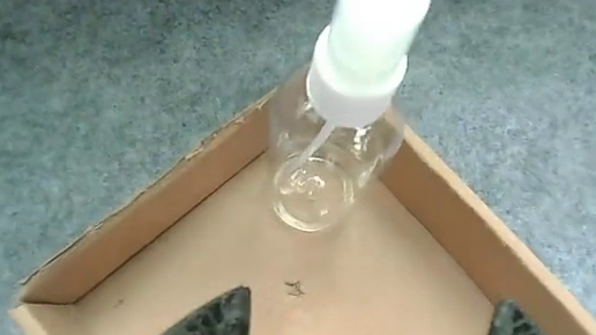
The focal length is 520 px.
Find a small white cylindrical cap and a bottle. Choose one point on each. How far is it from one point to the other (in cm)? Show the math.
Small white cylindrical cap: at (359, 59), depth: about 11.0 cm
Bottle: at (332, 136), depth: about 14.1 cm
Offset in the image plane: about 1.3 cm
Depth offset = 14.1 - 11.0 = 3.1 cm
Distance = sqrt(offset in the image plane^2 + depth offset^2) = sqrt(1.3^2 + 3.1^2) = 3.4 cm
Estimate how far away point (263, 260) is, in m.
0.23
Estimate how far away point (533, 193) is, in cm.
25.0
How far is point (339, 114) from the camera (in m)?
0.13
